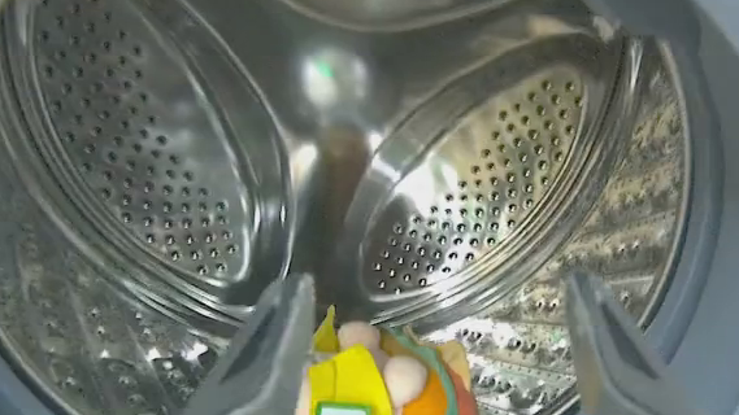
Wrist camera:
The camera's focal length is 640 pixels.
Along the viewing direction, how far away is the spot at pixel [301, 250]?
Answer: about 61.6 cm
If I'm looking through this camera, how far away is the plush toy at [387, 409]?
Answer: about 43.1 cm
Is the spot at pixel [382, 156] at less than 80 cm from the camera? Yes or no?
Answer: yes
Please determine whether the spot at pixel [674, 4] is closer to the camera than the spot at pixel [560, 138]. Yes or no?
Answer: yes
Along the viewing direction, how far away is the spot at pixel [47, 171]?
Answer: about 55.6 cm
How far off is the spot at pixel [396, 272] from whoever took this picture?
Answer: about 63.9 cm
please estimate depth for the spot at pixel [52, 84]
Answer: about 54.6 cm
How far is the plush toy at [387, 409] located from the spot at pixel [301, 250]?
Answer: about 22.2 cm
